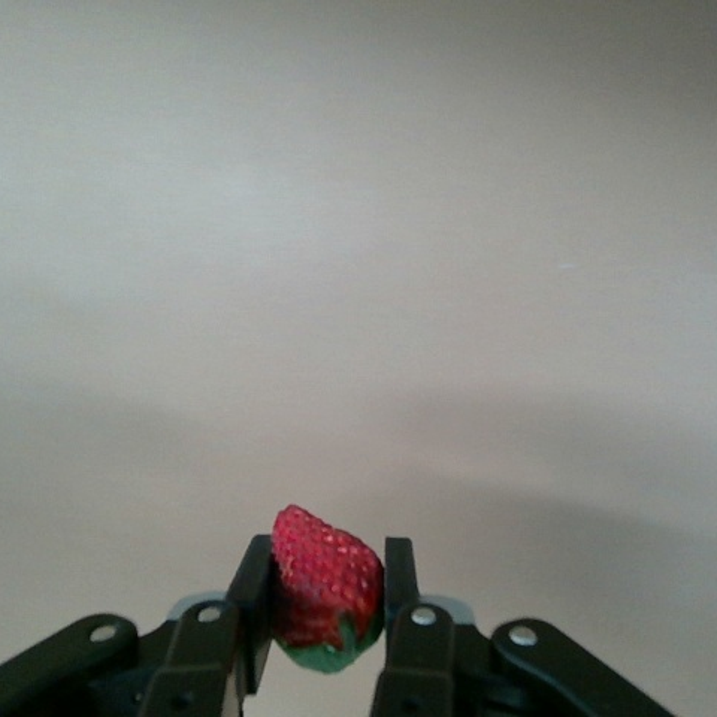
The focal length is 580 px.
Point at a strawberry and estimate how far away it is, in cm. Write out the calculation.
Position in the image: (326, 596)
Edges: (327, 523), (327, 672)
Apparent size = 672 - 523 = 149 px
Actual size ~ 3.2 cm
Depth = focal length * actual size / apparent size = 580 * 3.2 / 149 = 12.5 cm
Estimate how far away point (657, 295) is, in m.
0.324
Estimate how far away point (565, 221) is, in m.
0.325
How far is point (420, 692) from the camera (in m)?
0.089
